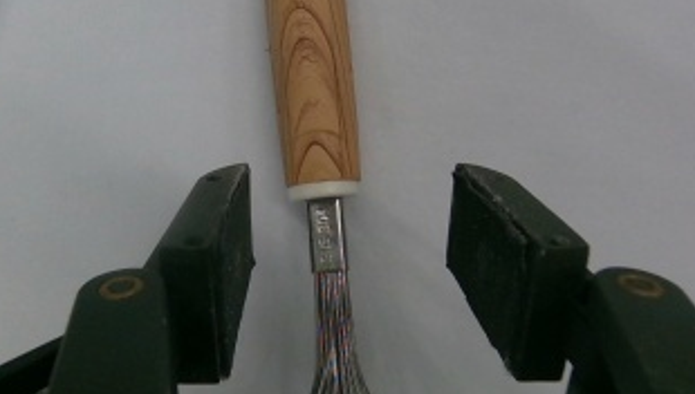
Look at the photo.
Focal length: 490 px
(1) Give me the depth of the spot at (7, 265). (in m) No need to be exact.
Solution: 0.14
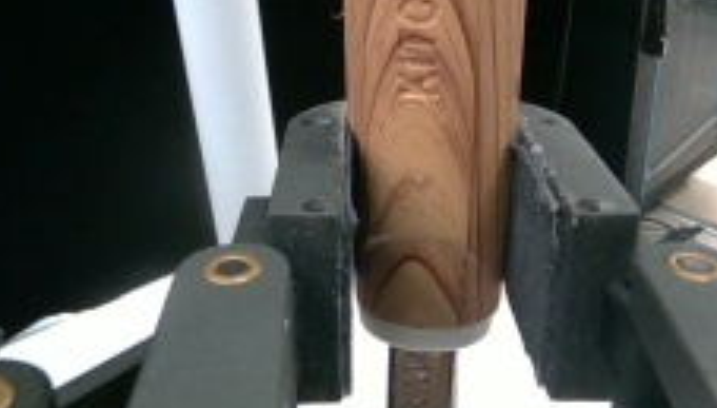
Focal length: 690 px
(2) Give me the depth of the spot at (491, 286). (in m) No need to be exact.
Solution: 0.10
